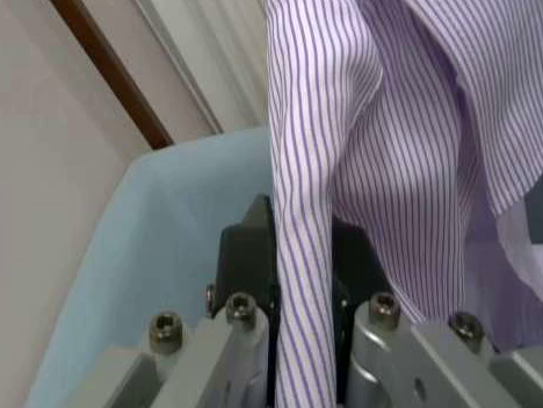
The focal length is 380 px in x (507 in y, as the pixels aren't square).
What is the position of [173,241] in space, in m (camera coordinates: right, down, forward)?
(-0.192, 0.054, 0.724)

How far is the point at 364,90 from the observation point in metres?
0.139

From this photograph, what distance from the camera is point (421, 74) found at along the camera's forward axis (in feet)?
0.520

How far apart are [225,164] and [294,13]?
1.964 feet

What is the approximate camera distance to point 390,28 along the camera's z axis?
15.6 centimetres

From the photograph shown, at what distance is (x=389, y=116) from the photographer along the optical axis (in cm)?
16.0

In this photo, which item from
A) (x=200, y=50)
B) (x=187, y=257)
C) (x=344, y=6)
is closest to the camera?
(x=344, y=6)

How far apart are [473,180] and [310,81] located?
90 mm

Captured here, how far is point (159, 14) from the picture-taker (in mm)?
1106

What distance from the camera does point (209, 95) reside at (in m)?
1.226

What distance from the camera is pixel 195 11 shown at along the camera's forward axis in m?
1.103

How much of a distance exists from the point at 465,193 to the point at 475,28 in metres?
0.052

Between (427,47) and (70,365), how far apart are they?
540mm

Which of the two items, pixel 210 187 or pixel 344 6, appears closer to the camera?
pixel 344 6

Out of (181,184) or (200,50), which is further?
(200,50)

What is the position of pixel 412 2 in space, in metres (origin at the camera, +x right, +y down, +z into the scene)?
(0.052, -0.055, 0.143)

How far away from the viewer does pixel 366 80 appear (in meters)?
0.138

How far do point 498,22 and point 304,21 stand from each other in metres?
0.079

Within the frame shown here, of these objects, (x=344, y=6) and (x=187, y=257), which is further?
(x=187, y=257)

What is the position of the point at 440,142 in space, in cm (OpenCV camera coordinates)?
(7.0, -1.9, 16.1)

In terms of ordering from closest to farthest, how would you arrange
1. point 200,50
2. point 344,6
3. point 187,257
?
1. point 344,6
2. point 187,257
3. point 200,50

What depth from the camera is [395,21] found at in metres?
0.156
